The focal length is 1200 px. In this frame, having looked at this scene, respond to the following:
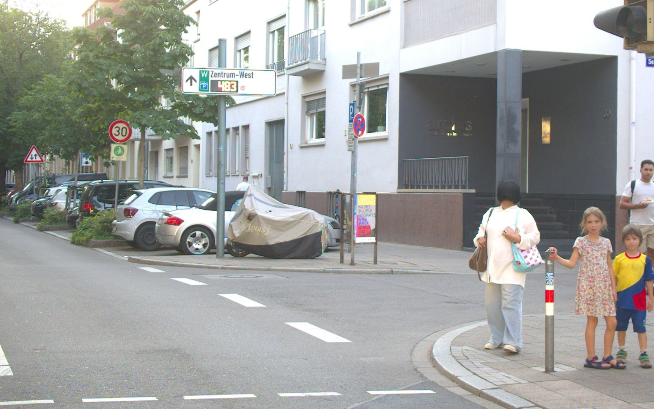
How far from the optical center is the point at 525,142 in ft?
76.2

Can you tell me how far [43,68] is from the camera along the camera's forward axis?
200 ft

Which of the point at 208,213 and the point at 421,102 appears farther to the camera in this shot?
the point at 421,102

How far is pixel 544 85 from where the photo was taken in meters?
27.1

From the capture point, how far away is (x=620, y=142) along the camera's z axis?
2416cm

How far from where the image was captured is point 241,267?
21049mm

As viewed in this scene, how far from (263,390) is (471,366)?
6.69ft

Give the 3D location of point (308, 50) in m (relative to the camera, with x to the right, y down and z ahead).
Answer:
(-0.53, -4.39, 34.40)

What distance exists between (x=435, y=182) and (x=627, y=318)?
18.9 m

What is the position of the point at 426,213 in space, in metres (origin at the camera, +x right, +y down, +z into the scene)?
(2.24, 0.19, 27.01)

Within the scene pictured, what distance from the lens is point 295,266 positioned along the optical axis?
69.1 feet

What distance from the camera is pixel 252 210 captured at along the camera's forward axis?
74.2 feet

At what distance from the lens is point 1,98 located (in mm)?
62404

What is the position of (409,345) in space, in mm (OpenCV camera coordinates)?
(778, 1316, 11256)

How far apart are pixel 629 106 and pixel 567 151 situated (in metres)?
2.50

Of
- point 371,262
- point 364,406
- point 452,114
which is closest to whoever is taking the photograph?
point 364,406

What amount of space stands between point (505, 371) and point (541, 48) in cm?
1451

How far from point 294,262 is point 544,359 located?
468 inches

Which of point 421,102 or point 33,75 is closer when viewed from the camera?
point 421,102

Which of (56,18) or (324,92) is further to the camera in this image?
(56,18)

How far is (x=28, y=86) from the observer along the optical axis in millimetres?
60614

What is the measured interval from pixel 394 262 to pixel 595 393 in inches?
518

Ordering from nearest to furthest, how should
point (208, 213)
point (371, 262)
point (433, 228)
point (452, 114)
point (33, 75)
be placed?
point (371, 262) < point (208, 213) < point (433, 228) < point (452, 114) < point (33, 75)
